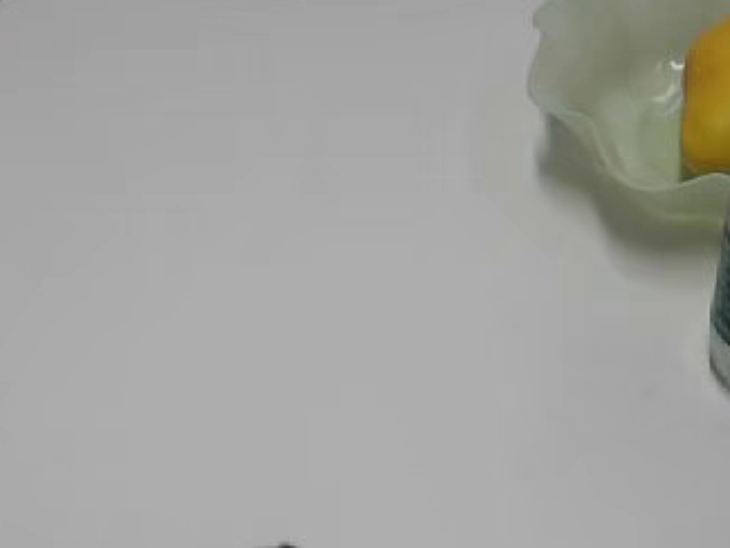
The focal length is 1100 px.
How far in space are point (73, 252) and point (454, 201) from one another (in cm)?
18.5

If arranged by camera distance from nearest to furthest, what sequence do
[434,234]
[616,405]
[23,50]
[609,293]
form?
1. [616,405]
2. [609,293]
3. [434,234]
4. [23,50]

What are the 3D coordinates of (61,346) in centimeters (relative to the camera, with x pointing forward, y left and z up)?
(50.2, 13.2, -3.3)

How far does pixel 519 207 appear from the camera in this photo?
1.785 ft

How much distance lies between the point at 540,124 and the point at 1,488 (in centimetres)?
32.1

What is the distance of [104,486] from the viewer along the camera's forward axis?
44.4 cm

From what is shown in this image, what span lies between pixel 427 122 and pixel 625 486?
255mm

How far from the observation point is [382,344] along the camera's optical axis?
485 millimetres

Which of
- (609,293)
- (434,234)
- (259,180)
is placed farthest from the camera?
(259,180)

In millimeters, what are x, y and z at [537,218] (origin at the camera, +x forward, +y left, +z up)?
(537, -85, 27)

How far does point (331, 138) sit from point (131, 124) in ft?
0.36

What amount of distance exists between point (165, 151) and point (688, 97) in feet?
0.89

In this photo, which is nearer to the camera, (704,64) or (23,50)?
(704,64)

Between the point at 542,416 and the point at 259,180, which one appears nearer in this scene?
the point at 542,416

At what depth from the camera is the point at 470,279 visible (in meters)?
0.51

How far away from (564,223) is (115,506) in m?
0.24

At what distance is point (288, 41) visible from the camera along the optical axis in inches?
26.34

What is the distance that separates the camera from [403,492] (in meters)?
0.43

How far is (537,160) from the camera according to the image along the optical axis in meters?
0.57

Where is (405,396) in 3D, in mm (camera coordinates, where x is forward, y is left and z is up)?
(463, -17, -51)

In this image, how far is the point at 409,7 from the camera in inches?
27.01

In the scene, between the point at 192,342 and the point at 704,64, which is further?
the point at 704,64

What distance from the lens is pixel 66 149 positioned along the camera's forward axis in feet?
2.00
